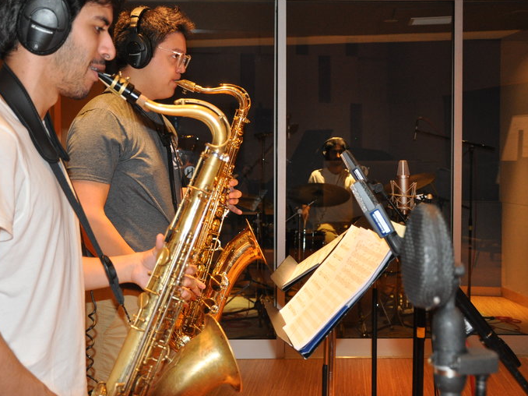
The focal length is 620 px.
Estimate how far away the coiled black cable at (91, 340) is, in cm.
241.4
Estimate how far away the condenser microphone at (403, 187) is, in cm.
280.3
